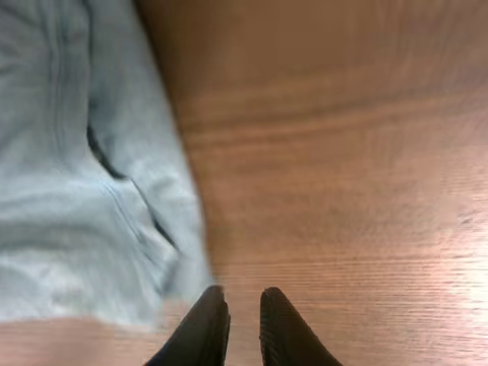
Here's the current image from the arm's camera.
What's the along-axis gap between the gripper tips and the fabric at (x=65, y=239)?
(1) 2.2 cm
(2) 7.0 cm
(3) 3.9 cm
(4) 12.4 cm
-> 4
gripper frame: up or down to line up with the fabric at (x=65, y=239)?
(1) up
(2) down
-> 2
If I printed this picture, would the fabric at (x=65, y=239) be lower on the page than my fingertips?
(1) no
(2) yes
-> 1
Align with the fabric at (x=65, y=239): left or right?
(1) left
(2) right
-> 1
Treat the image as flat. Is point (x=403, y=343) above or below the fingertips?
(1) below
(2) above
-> 1
